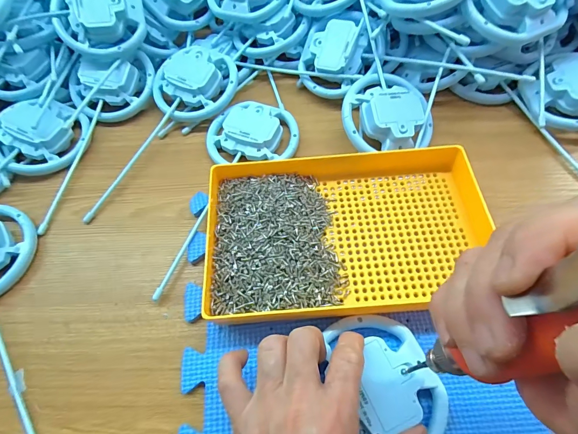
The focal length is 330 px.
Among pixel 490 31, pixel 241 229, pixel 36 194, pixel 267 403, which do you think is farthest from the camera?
pixel 36 194

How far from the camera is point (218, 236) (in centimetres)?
29.8

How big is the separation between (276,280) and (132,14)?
361mm

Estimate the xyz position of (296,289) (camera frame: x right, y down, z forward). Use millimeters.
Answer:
(6, 58, 265)

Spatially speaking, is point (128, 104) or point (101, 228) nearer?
point (101, 228)

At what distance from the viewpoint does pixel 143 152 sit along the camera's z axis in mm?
387

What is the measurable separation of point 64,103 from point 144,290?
283 millimetres

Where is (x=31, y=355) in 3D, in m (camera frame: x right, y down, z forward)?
(-0.225, 0.121, 0.288)

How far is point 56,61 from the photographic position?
16.10 inches

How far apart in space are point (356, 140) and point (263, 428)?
27.5 centimetres

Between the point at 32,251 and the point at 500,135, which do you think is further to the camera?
the point at 500,135

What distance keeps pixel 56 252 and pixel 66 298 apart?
0.055m

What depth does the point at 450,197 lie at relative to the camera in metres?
0.324

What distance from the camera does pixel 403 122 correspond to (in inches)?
13.67

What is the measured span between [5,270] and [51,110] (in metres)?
0.188

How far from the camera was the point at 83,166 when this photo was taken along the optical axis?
1.282ft

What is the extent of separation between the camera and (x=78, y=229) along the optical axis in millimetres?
351

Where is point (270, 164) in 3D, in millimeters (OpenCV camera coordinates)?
(-18, -53, 332)

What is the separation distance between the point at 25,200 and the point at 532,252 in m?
0.462

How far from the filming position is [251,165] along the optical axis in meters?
0.332

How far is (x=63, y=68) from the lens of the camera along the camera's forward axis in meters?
0.413

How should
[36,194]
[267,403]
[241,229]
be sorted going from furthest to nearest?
[36,194], [241,229], [267,403]
